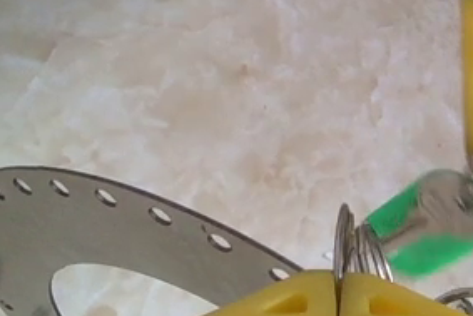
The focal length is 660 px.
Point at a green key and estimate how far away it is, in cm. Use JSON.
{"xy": [447, 216], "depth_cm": 14.6}
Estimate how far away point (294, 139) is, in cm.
49.3
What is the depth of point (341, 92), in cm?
54.2
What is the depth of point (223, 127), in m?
0.471
